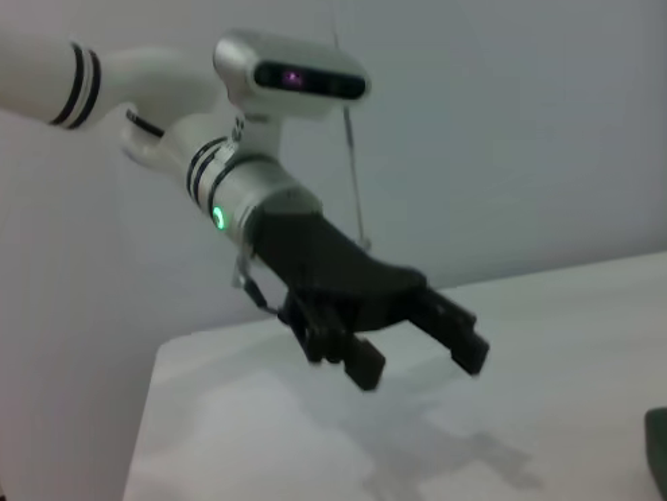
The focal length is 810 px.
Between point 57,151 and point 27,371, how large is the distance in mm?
204

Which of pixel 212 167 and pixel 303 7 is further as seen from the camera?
pixel 303 7

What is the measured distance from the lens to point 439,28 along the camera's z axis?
0.75m

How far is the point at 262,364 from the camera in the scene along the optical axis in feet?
2.18

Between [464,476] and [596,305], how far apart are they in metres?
0.31

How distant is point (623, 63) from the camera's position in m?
0.80

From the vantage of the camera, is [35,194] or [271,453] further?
[35,194]

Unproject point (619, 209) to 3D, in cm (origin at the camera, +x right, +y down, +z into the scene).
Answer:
(29.9, -4.3, 84.2)

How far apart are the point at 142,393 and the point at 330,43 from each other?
1.223 ft

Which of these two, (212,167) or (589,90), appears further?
(589,90)

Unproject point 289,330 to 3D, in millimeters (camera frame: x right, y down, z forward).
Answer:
(-40, 72, 733)

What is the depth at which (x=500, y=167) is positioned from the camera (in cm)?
80.3

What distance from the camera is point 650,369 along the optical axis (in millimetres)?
571

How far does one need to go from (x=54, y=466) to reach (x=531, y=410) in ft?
1.57

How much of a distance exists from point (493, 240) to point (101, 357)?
0.40 m

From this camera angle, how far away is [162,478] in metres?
0.51

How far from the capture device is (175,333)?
0.78 m

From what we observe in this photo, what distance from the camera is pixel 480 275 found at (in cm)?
83.0

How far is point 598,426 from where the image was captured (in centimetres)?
50.2

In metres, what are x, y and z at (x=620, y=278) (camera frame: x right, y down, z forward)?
(0.277, 0.027, 0.778)

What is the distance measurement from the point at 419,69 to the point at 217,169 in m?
0.32
